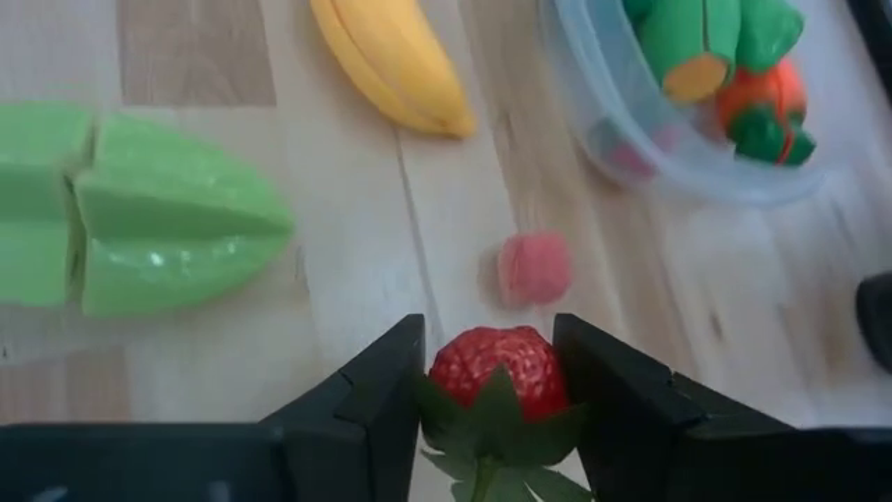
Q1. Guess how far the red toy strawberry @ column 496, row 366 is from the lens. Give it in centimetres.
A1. 8.6

